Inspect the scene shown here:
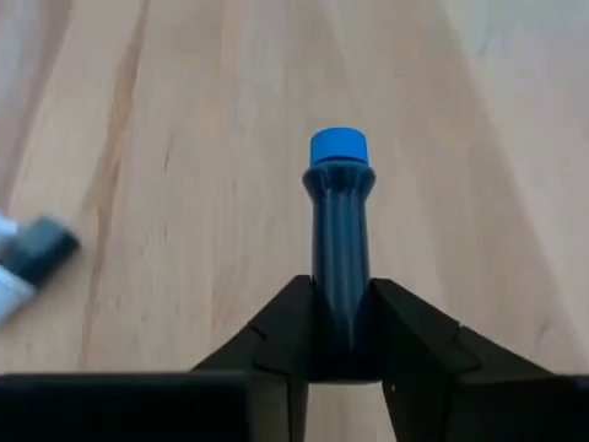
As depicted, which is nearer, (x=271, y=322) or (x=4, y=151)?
(x=271, y=322)

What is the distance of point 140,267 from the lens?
0.166m

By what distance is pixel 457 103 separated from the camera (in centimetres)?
21.2

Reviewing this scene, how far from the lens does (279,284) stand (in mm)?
162

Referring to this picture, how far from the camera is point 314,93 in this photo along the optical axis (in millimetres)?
216

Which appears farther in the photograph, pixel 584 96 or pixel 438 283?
pixel 584 96

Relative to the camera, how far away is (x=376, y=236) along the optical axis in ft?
0.568

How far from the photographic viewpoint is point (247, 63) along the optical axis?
0.227 meters

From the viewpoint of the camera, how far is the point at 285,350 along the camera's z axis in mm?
65

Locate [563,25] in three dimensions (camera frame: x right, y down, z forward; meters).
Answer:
(0.170, -0.124, 0.246)

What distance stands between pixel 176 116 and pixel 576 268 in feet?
0.658

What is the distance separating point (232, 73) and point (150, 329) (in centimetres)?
14.5

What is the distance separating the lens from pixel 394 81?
0.723 ft

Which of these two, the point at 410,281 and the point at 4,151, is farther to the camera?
the point at 4,151

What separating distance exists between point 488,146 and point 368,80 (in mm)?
73

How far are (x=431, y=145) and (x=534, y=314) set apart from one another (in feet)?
0.297

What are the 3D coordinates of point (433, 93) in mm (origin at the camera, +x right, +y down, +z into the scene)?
(76, -70, 216)

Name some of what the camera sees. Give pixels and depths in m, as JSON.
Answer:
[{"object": "blue cap", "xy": [338, 146], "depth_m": 0.111}, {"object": "dark bottle", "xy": [338, 265], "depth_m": 0.099}, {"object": "blue-capped bottle", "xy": [338, 195], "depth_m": 0.106}]
